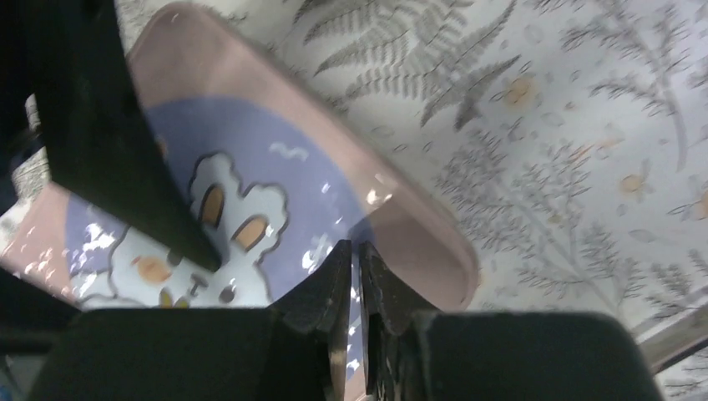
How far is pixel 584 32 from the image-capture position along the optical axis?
180 mm

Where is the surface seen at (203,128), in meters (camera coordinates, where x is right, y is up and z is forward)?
(-0.068, 0.034, 0.159)

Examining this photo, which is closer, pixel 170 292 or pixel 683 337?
pixel 170 292

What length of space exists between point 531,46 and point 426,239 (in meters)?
0.121

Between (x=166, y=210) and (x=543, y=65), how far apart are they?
19.1cm

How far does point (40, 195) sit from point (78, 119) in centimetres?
9.4

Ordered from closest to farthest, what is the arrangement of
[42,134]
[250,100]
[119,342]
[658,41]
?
[119,342], [42,134], [250,100], [658,41]

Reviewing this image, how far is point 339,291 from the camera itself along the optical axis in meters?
0.094

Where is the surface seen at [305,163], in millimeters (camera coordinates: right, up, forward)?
(-22, 17, 152)

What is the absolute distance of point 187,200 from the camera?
0.542 ft

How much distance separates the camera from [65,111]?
10.6 centimetres

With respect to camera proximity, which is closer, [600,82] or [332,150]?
[332,150]

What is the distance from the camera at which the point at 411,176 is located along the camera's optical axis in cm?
20.5

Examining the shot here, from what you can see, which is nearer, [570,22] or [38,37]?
[38,37]

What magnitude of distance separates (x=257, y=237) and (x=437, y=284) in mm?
82

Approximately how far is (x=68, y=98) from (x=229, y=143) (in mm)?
62

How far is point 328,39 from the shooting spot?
0.653ft

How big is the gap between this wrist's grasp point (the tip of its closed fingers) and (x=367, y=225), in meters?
0.011

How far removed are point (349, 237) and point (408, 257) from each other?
0.026 metres

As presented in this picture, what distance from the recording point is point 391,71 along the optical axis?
19.7cm

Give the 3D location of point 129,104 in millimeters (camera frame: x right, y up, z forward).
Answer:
(-75, 33, 118)

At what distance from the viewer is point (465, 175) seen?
201 millimetres

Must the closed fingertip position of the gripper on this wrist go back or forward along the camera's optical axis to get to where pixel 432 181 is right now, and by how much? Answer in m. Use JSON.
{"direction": "forward", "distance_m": 0.055}

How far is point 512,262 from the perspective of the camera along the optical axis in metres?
0.205

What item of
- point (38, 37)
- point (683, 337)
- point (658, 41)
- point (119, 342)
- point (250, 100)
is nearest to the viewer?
point (119, 342)

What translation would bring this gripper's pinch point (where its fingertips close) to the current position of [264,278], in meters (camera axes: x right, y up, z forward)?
(-0.042, -0.016, 0.016)

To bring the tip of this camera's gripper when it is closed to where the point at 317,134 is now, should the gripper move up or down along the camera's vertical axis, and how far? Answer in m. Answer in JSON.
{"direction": "up", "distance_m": 0.047}
